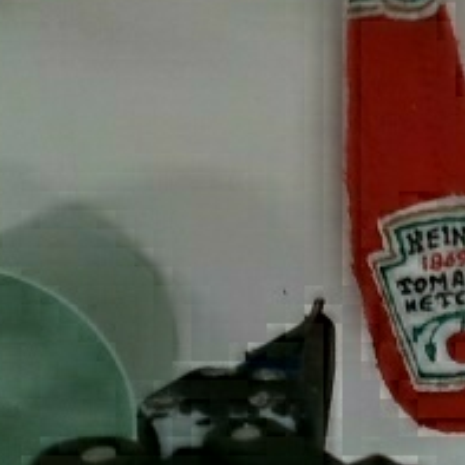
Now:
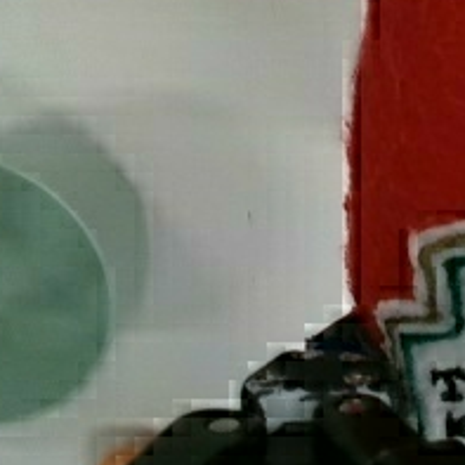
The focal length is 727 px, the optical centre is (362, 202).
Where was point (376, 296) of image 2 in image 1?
moved
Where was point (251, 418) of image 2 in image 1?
on the gripper
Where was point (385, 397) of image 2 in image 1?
on the gripper
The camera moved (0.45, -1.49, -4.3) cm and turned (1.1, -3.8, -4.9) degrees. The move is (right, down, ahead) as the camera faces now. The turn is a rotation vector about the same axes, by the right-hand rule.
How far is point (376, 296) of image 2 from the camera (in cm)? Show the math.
In image 1: it moved, so can't triangulate
Estimated depth: about 12.4 cm
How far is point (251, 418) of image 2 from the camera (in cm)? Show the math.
In image 1: it moves with the camera, so can't triangulate
Estimated depth: about 10.6 cm
